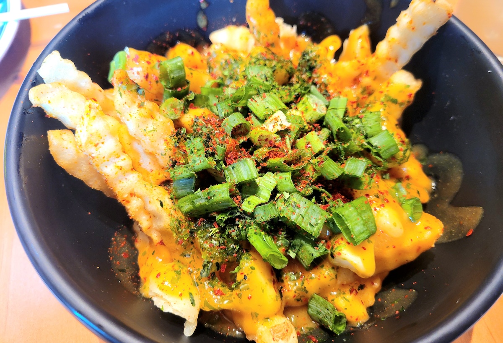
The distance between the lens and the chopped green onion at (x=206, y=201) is 12.6 centimeters.
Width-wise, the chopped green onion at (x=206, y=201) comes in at 0.8 centimeters.
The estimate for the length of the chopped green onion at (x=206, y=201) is 1.8 centimeters.
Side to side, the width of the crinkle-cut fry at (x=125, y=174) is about 1.0 centimeters.
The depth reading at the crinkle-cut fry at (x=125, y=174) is 12.8 centimeters.
